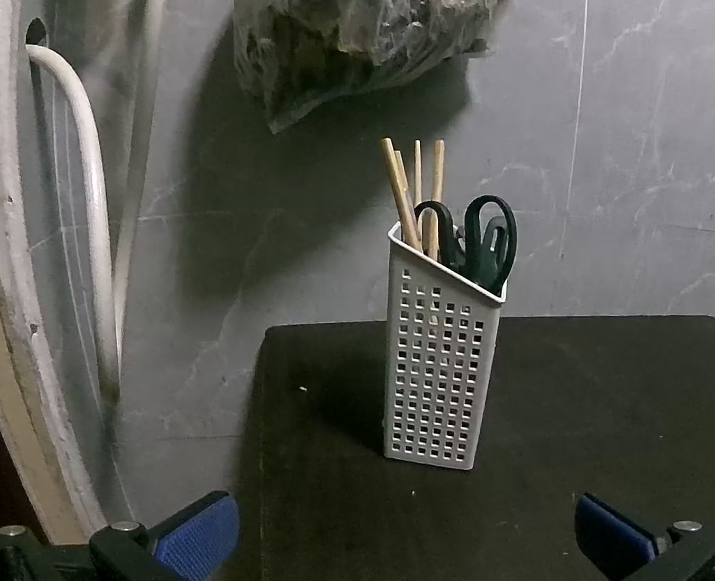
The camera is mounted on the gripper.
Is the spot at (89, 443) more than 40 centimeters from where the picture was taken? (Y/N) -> Y.
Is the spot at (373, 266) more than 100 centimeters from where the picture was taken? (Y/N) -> N.
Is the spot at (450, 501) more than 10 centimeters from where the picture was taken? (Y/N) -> Y.
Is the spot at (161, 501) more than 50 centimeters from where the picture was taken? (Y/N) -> Y.
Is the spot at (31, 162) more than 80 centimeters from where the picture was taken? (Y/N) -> N.
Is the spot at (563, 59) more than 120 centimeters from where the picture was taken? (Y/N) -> N.
